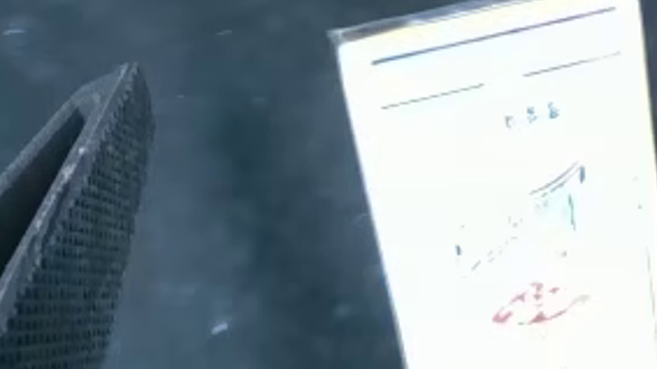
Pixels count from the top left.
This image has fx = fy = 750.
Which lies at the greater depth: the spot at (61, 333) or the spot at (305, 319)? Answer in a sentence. Of the spot at (61, 333) and the spot at (305, 319), the one with the larger depth is the spot at (305, 319).
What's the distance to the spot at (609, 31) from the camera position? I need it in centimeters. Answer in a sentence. The spot at (609, 31) sits 14.8 cm from the camera.
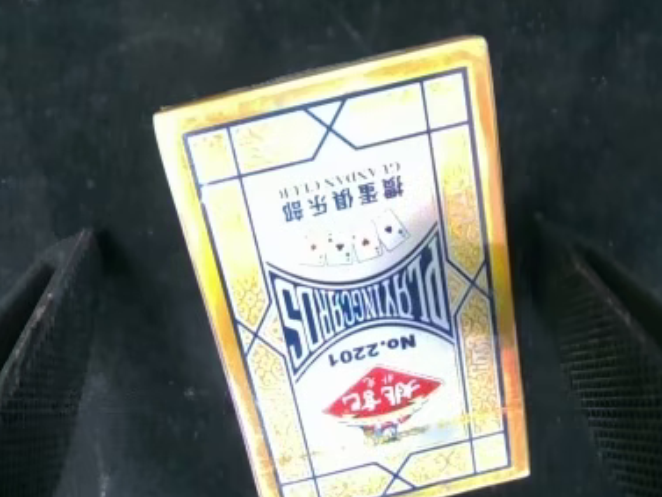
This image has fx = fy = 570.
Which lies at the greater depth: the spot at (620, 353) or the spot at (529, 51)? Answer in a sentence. Of the spot at (620, 353) and the spot at (529, 51), the one with the larger depth is the spot at (529, 51).
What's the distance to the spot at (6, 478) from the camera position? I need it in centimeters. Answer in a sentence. The spot at (6, 478) sits 7.1 cm from the camera.
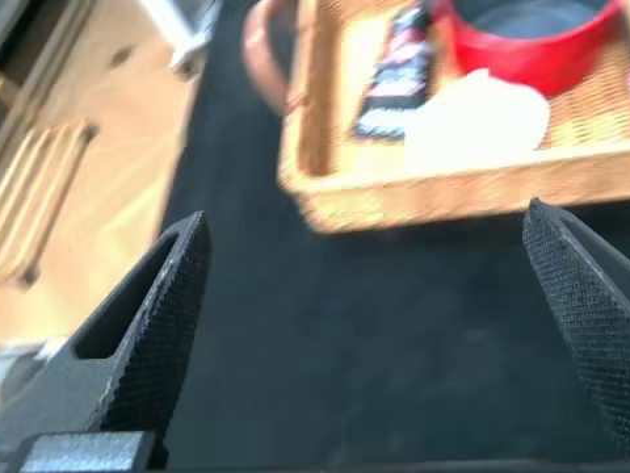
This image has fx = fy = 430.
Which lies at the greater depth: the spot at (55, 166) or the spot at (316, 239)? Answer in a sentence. Of the spot at (55, 166) and the spot at (316, 239), the one with the larger depth is the spot at (55, 166).
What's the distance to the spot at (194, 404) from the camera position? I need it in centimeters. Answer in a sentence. The spot at (194, 404) sits 35.5 cm from the camera.
